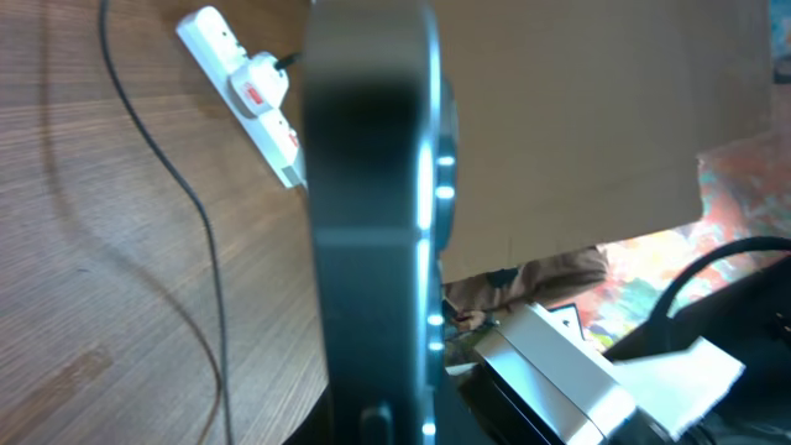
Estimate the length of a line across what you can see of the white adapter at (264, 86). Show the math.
Real size ≈ 6.6 cm
Edges: (232, 109), (283, 73)
Apparent size = sqrt((283 - 232)^2 + (109 - 73)^2) = 62 px
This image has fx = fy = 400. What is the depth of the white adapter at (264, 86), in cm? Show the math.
Distance from the camera = focal length * real size / apparent size = 400 * 6.6 / 62 = 42.6 cm
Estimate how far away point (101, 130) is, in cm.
27.7
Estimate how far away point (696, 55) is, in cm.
78.5
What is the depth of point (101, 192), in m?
0.265
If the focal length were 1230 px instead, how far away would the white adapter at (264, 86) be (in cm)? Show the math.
Distance from the camera = focal length * real size / apparent size = 1230 * 6.6 / 62 = 130.9 cm
